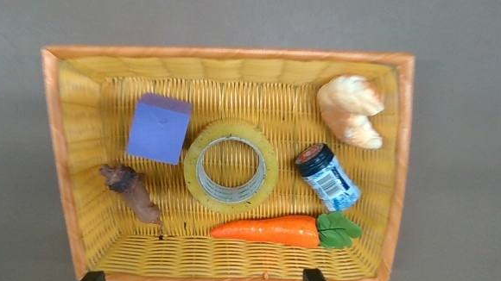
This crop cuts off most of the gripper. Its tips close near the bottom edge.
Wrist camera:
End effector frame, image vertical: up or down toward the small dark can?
Up.
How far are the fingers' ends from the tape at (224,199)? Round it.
0.25 metres.
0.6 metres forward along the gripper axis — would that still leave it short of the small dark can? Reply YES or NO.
NO.
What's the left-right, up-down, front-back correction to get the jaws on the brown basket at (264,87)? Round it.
0.06 metres to the right, 0.11 metres up, 0.26 metres forward.
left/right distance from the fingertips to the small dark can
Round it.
0.12 metres to the right.
